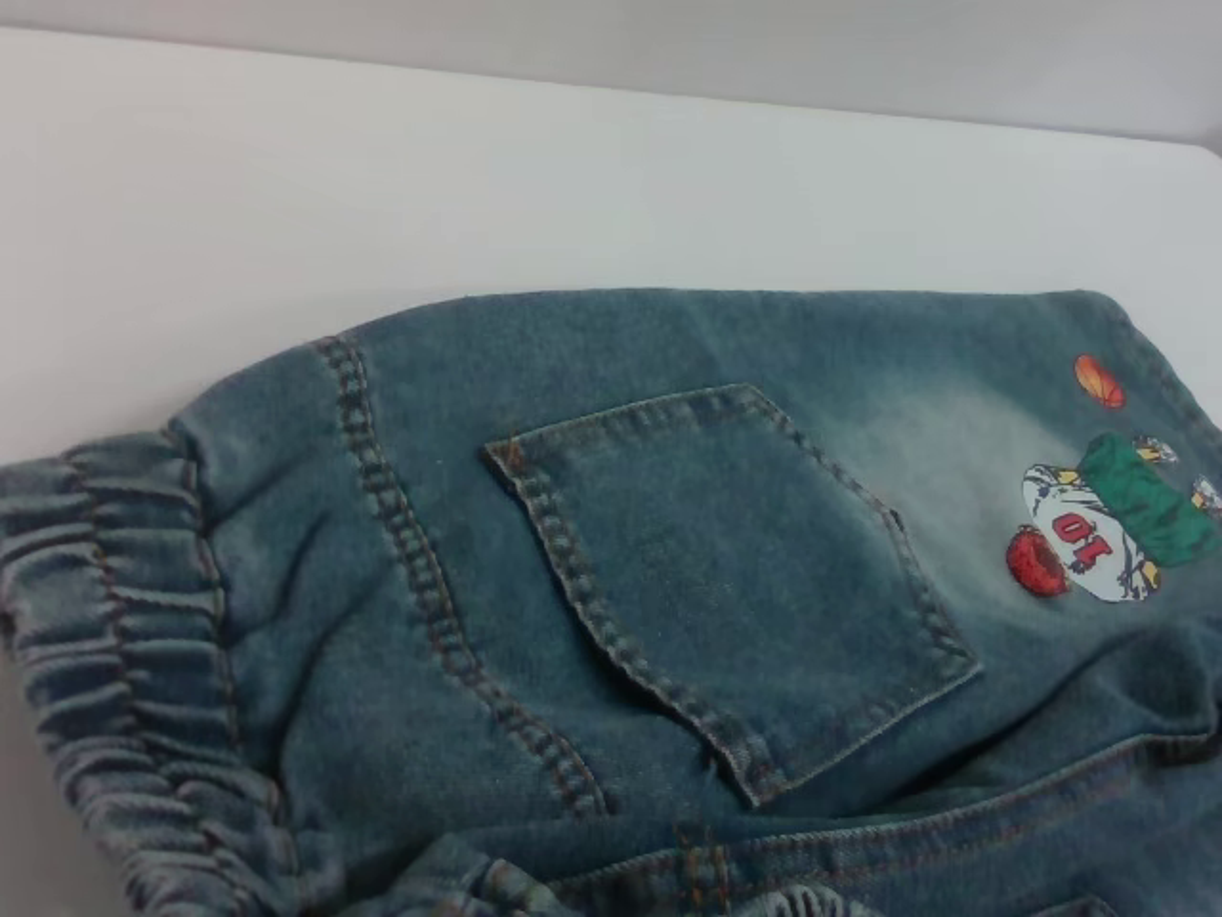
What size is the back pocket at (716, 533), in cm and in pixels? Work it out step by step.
True span ~ 12.3 cm
Endpoints: (634, 404), (853, 747)
Apparent span = sqrt((853 - 634)**2 + (747 - 404)**2) = 407 px
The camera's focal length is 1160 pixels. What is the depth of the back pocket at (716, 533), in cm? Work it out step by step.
Distance = focal length * true span / apparent span = 1160 * 12.3 / 407 = 35.1 cm
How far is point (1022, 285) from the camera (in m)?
0.557
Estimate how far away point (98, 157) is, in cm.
32.9
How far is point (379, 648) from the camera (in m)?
0.274
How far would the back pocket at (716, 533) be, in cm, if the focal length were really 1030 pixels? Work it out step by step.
Distance = focal length * true span / apparent span = 1030 * 12.3 / 407 = 31.1 cm
